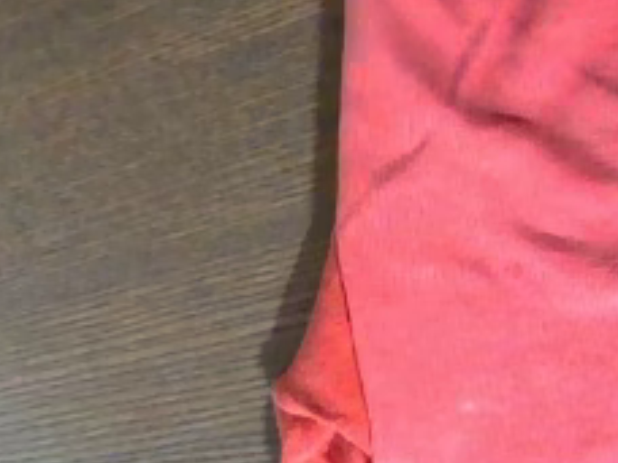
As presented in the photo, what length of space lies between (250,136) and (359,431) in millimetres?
75

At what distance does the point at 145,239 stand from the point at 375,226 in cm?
5.7

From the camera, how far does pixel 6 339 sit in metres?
0.230

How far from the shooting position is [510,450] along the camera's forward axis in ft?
0.723

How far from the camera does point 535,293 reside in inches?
8.30

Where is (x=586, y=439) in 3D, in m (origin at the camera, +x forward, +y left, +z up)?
(0.220, -0.061, -0.048)

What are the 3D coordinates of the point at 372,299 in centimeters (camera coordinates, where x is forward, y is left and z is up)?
(21.0, -1.3, -1.6)

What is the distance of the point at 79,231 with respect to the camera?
22.2cm

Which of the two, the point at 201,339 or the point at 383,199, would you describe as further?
the point at 201,339

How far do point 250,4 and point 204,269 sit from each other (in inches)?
2.57

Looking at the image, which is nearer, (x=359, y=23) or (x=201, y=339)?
(x=359, y=23)

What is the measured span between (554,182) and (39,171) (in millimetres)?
120

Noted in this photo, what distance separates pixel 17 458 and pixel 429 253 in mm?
127

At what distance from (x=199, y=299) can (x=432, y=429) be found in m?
0.063

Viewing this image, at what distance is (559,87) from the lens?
198 millimetres

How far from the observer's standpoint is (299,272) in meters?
0.220

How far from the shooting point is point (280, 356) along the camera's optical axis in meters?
0.226

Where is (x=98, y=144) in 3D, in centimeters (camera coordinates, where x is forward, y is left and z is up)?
(21.6, 5.3, 2.2)

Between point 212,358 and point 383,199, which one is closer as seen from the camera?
point 383,199

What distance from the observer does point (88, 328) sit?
228 millimetres

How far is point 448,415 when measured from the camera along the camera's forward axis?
217 millimetres
